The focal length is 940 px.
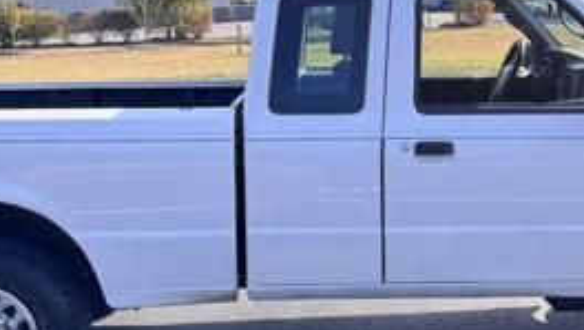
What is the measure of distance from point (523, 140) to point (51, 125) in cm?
198

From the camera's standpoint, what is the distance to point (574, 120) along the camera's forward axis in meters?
3.89

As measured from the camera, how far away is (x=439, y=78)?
455cm

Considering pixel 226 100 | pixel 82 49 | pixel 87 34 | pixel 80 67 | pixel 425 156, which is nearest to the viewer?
pixel 425 156

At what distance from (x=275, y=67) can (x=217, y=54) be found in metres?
23.6

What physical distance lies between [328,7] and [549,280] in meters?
1.53

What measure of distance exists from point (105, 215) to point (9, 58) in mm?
26453

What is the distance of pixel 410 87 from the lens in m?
3.98

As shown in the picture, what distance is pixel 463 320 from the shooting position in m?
5.34

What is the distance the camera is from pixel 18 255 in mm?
4168

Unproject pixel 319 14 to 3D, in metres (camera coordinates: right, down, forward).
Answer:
(0.12, -0.66, 4.10)

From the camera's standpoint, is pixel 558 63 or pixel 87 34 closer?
pixel 558 63

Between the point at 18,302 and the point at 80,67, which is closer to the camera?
the point at 18,302

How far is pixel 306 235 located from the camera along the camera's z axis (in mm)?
4039

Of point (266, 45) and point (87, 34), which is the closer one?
point (266, 45)

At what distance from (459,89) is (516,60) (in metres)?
0.34

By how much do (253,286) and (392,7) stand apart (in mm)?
1355

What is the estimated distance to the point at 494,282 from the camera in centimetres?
406

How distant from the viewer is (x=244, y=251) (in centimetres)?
409

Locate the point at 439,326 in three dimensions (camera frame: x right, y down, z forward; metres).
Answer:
(0.83, 0.91, 5.27)

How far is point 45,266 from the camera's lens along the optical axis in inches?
165

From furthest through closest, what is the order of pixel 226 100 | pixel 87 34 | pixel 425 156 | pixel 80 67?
pixel 87 34
pixel 80 67
pixel 226 100
pixel 425 156

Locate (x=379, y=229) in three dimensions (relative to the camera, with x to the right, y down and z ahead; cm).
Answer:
(37, 27, 401)
